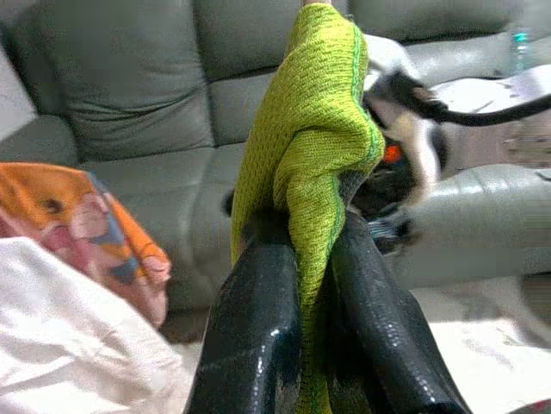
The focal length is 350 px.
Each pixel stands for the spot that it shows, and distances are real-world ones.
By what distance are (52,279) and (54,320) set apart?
68mm

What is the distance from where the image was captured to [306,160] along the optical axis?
76 mm

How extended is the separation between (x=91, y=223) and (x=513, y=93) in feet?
2.270

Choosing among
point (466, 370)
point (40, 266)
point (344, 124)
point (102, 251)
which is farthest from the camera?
point (466, 370)

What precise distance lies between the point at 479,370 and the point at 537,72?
3.085 ft

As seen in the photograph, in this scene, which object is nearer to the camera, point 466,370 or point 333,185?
point 333,185

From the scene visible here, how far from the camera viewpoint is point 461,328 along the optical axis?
999 mm

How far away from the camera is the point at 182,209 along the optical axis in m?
0.928

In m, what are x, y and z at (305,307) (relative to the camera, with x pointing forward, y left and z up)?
(0.067, -0.005, -0.019)

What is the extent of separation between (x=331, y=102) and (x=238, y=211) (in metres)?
0.039

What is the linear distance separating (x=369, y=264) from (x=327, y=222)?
13 millimetres

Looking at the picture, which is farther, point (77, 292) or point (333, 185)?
point (77, 292)

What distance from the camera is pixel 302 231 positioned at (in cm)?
7.2

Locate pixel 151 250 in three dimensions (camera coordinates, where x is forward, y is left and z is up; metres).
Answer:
(0.781, 0.284, -0.099)

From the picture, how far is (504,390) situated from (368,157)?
3.534 ft

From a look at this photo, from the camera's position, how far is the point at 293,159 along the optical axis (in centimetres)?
7.8

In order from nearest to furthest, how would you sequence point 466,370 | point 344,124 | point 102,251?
point 344,124
point 102,251
point 466,370

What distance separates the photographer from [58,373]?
1.894 ft

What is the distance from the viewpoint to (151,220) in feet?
2.971

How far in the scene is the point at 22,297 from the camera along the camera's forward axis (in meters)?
0.527

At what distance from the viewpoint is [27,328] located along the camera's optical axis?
534 millimetres

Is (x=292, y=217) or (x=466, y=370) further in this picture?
(x=466, y=370)

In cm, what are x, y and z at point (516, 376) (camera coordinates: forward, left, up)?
(89.4, -61.3, -43.7)
